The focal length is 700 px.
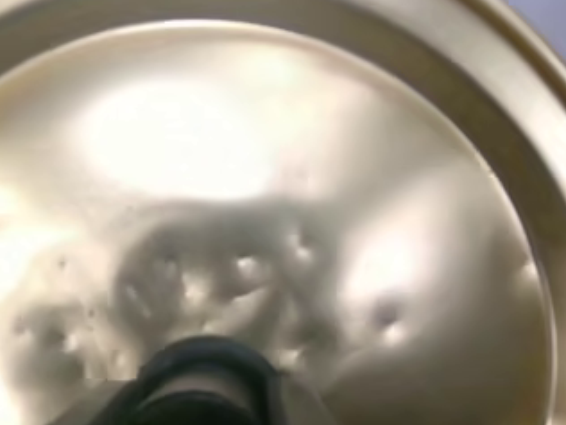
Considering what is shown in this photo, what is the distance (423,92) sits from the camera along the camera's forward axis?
0.508ft

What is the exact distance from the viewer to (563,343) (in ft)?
0.510

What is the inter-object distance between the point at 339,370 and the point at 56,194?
2.79 inches

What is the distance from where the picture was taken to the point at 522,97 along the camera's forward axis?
5.92 inches

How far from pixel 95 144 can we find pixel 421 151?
0.070m

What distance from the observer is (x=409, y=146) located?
155mm

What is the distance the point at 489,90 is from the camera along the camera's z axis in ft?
0.495

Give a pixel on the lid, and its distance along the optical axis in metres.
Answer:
(246, 156), 0.150 metres

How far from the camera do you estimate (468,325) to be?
15.4cm

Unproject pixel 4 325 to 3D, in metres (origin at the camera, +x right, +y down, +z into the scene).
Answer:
(-0.059, 0.024, 0.146)

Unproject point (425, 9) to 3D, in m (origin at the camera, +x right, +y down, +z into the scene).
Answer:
(0.030, -0.042, 0.147)

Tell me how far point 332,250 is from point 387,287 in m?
0.015

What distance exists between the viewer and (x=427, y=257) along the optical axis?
0.504ft

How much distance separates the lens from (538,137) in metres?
0.151

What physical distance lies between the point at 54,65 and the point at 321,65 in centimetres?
5.6
